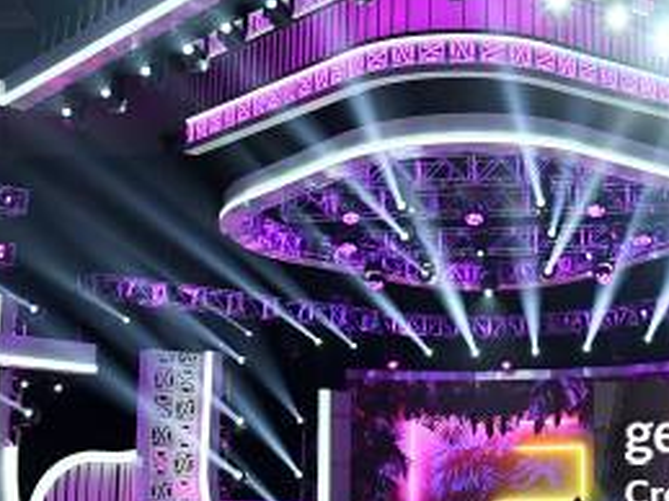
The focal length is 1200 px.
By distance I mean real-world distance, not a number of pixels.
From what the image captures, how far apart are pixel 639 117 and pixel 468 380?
28.8ft

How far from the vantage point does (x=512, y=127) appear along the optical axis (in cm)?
1354

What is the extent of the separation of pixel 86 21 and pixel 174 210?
17.2 ft

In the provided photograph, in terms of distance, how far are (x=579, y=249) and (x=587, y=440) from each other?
4.28 meters

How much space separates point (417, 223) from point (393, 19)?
493 cm

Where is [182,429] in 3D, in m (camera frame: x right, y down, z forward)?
(-2.30, 2.74, 18.54)

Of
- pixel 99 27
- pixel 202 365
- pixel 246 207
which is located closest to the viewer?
pixel 99 27

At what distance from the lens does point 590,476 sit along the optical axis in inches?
835

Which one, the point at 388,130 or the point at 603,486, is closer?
the point at 388,130

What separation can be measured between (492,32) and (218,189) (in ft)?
20.7

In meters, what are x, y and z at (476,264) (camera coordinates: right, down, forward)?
(2.38, 0.24, 19.99)

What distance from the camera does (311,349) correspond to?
68.8 ft

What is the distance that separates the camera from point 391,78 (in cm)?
1293

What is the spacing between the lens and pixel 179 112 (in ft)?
57.6

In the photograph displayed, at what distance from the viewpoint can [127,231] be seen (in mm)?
18489

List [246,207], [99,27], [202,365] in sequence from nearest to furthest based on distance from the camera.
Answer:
[99,27] < [246,207] < [202,365]

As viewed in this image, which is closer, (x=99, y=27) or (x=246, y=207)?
(x=99, y=27)

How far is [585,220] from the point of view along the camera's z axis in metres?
18.4

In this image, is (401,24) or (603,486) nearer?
(401,24)

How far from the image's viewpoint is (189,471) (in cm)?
1827

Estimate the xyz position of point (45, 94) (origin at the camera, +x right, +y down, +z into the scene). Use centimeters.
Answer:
(-321, -174, 1391)

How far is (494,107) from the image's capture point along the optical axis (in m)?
13.6

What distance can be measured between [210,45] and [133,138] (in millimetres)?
5572
